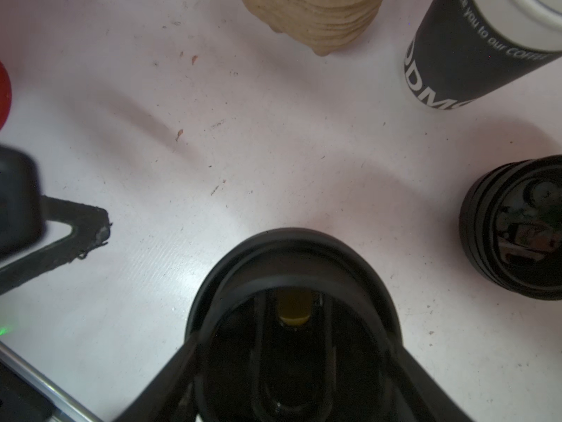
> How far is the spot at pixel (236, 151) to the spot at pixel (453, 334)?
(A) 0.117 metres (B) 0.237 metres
(B)
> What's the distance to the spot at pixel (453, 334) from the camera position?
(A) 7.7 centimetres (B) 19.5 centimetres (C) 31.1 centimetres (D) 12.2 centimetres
(B)
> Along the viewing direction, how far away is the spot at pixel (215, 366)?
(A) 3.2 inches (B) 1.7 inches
(A)
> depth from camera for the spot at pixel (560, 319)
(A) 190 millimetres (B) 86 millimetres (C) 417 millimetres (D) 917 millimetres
(A)
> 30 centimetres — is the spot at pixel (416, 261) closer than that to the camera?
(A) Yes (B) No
(A)
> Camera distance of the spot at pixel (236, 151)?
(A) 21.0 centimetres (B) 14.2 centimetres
(A)
